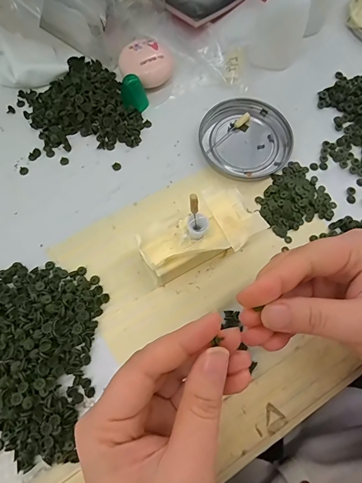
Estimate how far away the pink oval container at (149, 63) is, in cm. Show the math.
Edges: (118, 63), (173, 63)
Real size ≈ 5.1 cm
Apparent size = 173 − 118 = 55 px
Focal length ≈ 330 px
Distance from the camera = focal length × real size ÷ apparent size = 330 × 5.1 ÷ 55 = 30.6 cm
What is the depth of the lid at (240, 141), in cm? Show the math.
Edges: (198, 139), (293, 139)
Real size ≈ 8.3 cm
Apparent size = 293 − 198 = 95 px
Distance from the camera = focal length × real size ÷ apparent size = 330 × 8.3 ÷ 95 = 28.8 cm
